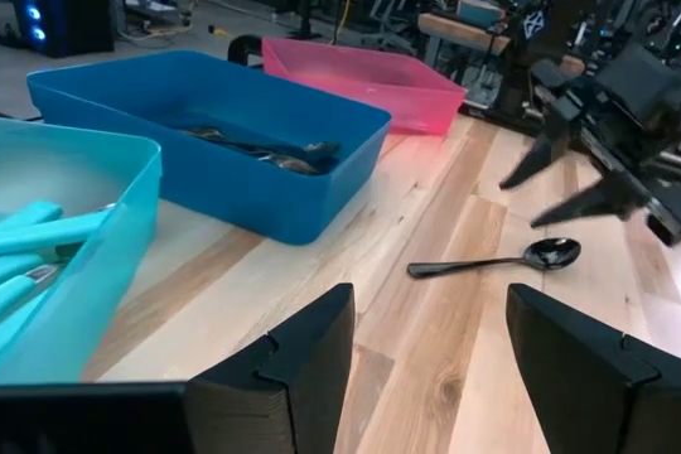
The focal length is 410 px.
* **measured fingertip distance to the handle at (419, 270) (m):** 0.213
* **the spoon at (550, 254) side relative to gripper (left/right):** right
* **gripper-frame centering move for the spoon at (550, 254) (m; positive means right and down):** [0.131, 0.090]
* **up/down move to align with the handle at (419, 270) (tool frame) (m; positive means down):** 0.084
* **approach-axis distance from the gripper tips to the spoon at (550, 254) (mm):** 243
